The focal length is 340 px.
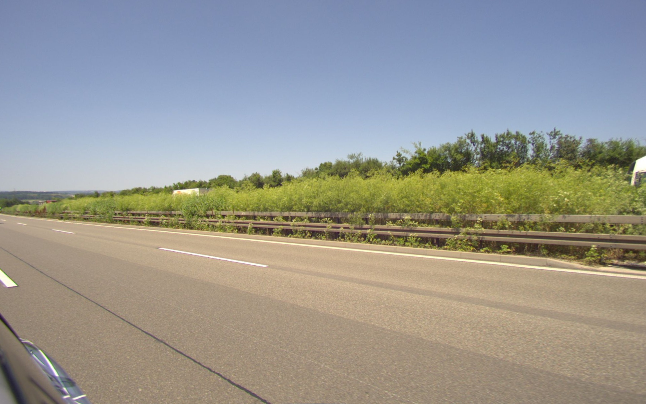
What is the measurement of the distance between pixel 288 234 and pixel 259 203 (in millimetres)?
2516

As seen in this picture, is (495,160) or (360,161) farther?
(360,161)

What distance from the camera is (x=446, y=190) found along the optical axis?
1075 cm

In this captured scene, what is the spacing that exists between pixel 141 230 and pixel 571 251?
77.7 feet

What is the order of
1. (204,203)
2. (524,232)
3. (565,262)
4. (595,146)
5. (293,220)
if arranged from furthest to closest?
(595,146) → (204,203) → (293,220) → (524,232) → (565,262)

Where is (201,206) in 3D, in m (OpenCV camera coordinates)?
(-6.67, 0.31, 19.22)

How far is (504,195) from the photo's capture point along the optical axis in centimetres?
951

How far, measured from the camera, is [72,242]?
50.0 ft

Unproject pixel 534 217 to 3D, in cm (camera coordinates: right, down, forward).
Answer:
(562, 42, 870)

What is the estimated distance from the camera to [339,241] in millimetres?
13047

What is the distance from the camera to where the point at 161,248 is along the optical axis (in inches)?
491

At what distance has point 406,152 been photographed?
38.7 metres

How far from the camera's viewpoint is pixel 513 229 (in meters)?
9.14

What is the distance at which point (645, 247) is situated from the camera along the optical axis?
23.7 feet

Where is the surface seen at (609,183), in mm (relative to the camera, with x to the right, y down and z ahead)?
(7381, -435, 8486)

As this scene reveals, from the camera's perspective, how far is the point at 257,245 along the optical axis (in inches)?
520

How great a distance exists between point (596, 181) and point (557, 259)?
2277 millimetres

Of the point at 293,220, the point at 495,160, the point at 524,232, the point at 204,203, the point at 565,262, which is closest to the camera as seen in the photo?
the point at 565,262

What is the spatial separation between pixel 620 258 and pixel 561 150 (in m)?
26.0

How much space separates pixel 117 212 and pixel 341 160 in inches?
1083

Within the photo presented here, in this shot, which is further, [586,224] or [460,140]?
[460,140]

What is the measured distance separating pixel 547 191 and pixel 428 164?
29.1 meters

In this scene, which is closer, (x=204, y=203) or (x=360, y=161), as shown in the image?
(x=204, y=203)
